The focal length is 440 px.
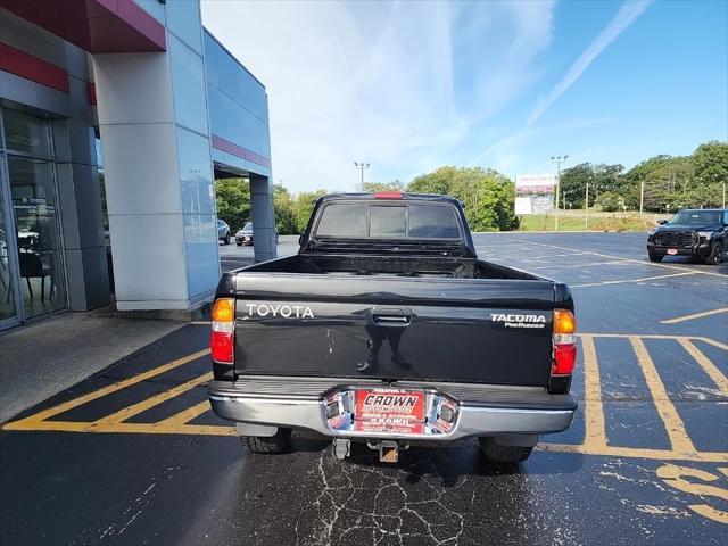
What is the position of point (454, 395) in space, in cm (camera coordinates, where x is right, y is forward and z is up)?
(50, 244, -68)

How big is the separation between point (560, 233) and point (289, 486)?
48074mm

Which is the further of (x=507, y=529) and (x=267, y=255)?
(x=267, y=255)

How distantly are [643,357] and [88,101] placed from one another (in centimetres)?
1034

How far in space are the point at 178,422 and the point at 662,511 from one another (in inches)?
145

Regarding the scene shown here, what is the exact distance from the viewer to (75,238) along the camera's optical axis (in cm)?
820

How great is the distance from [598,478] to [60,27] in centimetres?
813

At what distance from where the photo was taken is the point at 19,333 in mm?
6746

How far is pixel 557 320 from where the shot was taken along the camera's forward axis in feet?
7.89

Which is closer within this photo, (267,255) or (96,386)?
(96,386)

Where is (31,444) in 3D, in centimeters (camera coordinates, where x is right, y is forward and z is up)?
(-271, 357, -139)

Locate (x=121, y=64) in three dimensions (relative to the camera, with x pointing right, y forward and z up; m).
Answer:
(-3.99, 7.21, 3.43)

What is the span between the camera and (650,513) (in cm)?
270

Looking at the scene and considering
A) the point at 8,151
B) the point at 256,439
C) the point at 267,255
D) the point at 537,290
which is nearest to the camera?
the point at 537,290

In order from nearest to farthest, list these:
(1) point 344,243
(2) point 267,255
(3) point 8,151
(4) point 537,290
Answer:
(4) point 537,290 < (1) point 344,243 < (3) point 8,151 < (2) point 267,255

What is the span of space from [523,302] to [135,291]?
284 inches

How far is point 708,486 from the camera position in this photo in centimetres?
297

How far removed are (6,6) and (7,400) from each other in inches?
189

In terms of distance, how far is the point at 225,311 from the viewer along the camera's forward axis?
2518 mm

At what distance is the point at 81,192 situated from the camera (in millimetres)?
8258

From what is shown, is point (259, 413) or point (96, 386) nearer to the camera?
point (259, 413)

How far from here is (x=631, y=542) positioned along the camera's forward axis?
2449 mm

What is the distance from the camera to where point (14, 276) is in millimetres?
7066
